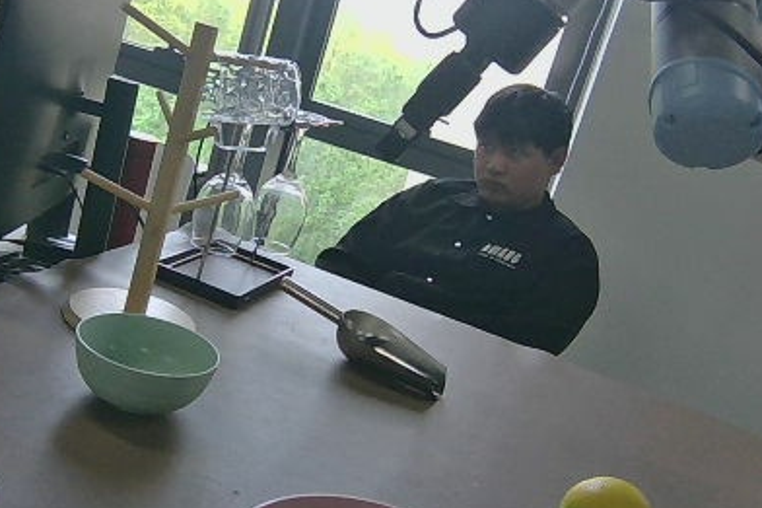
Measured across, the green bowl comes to 138 mm.
